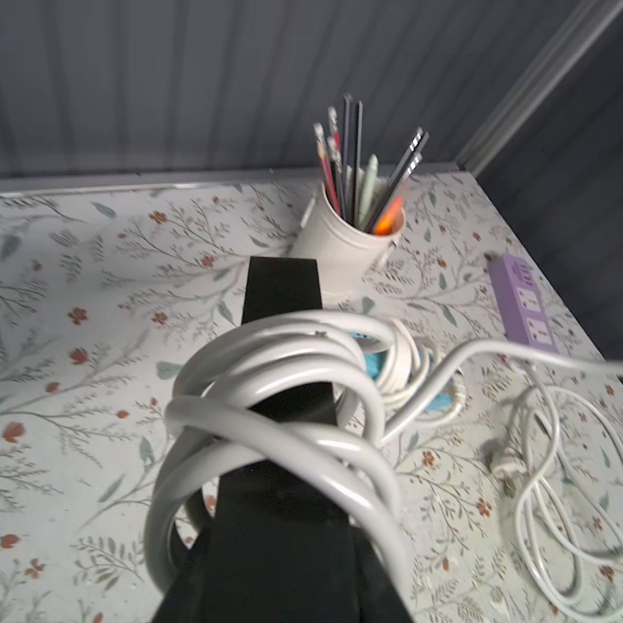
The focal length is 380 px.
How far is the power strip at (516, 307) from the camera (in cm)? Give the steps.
Real size ≈ 6.7 cm
Edges: (500, 312), (542, 299)
Size in pixels = √((542 - 500)² + (312 - 299)²) = 44 px
Depth = focal length × real size / size in pixels = 380 × 6.7 / 44 = 57.9 cm
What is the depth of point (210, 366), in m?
0.100
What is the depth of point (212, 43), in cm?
38.8
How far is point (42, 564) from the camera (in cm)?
26.8
